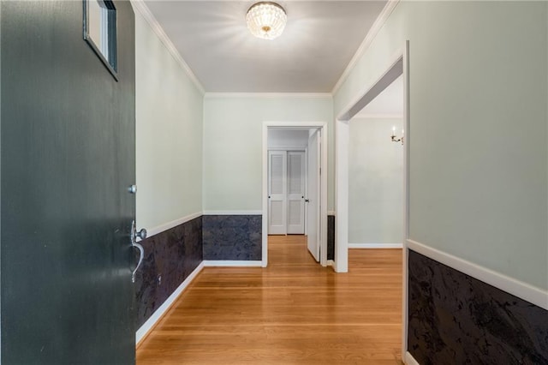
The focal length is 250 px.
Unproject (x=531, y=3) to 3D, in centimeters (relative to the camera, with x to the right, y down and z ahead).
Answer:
(84, -58, 83)

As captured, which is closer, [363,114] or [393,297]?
[393,297]

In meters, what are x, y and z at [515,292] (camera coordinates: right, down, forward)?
(0.83, 0.38, 0.88)

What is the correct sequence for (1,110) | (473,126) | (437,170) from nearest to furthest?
(1,110) → (473,126) → (437,170)

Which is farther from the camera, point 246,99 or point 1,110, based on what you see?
point 246,99

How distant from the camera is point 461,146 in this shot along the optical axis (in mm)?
1142

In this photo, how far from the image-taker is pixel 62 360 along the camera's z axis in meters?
0.63

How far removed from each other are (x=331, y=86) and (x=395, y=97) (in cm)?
108

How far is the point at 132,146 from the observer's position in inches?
44.5

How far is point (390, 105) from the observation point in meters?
4.07

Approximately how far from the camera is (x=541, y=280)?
2.61 ft

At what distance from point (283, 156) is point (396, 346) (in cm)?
473

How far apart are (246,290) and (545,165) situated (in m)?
2.62

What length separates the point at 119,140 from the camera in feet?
3.21

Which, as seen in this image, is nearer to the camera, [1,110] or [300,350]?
[1,110]

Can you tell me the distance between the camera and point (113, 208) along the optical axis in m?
0.93

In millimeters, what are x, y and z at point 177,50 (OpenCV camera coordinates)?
(-926, -1272, 2443)

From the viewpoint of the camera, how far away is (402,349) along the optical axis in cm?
173

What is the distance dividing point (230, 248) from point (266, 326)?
1.63 metres

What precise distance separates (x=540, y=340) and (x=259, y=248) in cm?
303

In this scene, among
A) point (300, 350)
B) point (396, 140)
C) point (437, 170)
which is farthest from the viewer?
point (396, 140)

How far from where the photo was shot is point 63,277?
0.64m

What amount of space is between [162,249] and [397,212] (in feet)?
13.1
